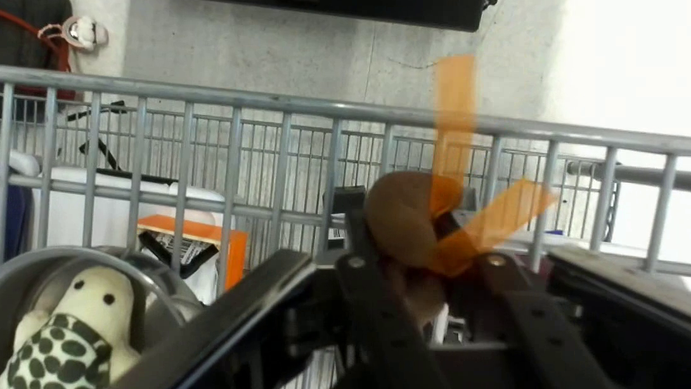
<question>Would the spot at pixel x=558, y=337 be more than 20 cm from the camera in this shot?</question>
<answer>No.</answer>
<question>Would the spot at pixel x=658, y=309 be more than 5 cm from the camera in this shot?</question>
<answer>Yes.</answer>
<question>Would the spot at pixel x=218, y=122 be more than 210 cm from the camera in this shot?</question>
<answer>No.</answer>
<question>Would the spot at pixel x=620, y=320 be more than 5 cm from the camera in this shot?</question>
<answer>Yes.</answer>
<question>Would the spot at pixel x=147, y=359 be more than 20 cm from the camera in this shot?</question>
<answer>No.</answer>
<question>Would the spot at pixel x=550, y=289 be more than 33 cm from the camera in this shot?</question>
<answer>No.</answer>
